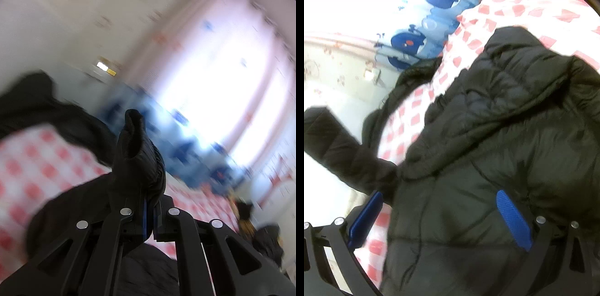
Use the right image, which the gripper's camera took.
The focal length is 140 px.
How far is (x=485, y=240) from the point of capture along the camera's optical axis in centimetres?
12.8

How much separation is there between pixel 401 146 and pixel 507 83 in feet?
2.071

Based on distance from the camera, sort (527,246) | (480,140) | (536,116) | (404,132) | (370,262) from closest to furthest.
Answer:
1. (527,246)
2. (536,116)
3. (480,140)
4. (370,262)
5. (404,132)

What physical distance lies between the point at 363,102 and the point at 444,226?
1.473m

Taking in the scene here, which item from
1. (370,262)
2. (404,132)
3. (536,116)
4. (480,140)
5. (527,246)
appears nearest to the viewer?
(527,246)

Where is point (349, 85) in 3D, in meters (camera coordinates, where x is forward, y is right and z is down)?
(1.007, -0.996, -0.634)

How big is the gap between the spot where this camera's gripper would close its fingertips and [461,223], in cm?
6.4

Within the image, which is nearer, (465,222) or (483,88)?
(465,222)

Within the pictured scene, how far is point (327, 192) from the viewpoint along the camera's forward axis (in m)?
0.595

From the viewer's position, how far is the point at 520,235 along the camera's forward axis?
6.6cm

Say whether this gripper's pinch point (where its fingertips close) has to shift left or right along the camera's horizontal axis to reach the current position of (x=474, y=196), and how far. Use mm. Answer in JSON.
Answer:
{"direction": "right", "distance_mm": 39}

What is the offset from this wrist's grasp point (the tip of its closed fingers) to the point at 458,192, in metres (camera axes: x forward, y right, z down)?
(0.053, 0.020, 0.020)

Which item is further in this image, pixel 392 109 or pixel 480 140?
pixel 392 109

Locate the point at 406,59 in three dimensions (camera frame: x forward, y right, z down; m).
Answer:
(0.862, -0.327, -0.680)

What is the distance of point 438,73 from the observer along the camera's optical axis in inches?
28.01

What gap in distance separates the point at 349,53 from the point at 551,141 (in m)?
1.368

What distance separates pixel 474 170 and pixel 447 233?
9.2 centimetres

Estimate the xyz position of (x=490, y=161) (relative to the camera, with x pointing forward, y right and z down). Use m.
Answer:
(0.173, 0.049, 0.016)

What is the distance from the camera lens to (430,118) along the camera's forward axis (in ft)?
1.596

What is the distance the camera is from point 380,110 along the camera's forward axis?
90.2cm

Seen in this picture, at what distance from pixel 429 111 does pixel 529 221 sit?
1.582 ft

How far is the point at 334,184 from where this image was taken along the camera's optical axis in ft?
2.156

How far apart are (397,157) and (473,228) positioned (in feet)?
1.946

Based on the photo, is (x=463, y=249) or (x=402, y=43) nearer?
(x=463, y=249)

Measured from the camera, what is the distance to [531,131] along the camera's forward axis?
0.133m

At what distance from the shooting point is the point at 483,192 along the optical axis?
16.0 centimetres

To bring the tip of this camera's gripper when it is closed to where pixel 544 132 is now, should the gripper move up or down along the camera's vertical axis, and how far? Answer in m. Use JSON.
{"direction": "up", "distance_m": 0.056}
